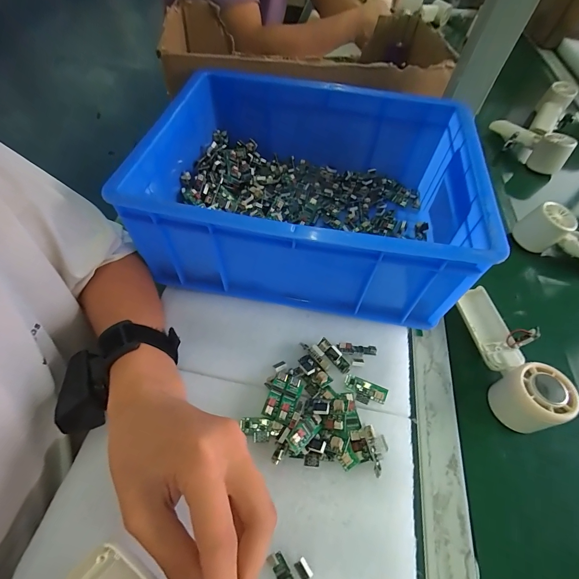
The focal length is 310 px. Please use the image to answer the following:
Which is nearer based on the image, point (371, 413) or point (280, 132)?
point (371, 413)

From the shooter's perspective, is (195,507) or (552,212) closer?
(195,507)

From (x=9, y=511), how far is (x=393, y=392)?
314 millimetres

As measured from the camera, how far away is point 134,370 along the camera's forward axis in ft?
0.79

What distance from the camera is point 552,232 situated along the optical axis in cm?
44.7

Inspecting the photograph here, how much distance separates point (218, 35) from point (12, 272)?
1.842 ft

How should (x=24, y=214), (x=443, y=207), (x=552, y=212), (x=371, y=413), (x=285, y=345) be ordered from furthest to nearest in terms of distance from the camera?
(x=552, y=212) → (x=443, y=207) → (x=285, y=345) → (x=371, y=413) → (x=24, y=214)

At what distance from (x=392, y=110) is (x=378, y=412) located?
0.36 meters

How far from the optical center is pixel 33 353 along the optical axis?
0.23 meters

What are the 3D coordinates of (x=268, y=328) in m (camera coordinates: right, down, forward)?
(-0.022, 0.041, 0.331)

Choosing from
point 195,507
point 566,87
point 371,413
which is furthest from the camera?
point 566,87

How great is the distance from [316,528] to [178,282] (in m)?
0.27

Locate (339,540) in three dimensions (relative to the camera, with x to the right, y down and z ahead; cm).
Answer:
(3.7, 18.9, 23.6)

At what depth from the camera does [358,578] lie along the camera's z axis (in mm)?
225

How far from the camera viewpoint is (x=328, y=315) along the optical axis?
34.9 cm

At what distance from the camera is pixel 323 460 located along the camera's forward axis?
26.0 centimetres

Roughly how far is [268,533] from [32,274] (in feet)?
0.80

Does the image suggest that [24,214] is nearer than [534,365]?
Yes

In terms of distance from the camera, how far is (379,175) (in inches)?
17.86

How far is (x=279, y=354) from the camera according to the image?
0.31 metres

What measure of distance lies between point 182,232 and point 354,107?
0.918 feet

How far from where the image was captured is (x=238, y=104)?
0.42 m

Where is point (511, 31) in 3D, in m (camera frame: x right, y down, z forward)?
(0.232, -0.270, 0.329)
